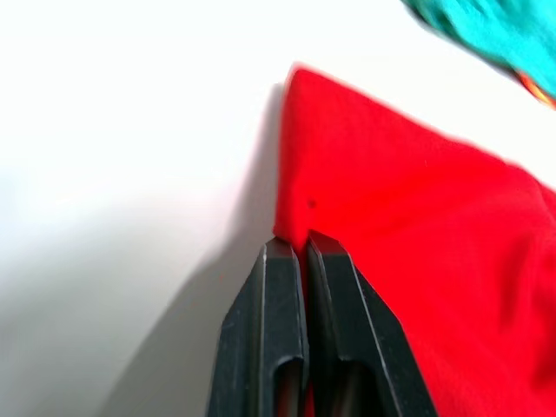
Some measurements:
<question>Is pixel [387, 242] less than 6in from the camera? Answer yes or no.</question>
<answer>yes</answer>
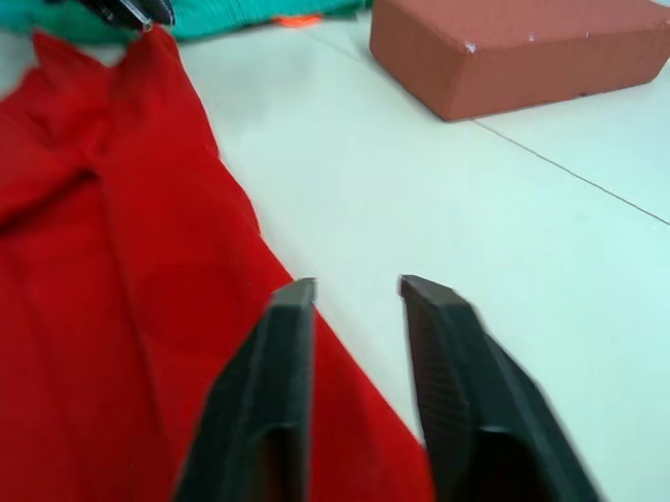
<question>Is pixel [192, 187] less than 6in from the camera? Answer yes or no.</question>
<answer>no</answer>
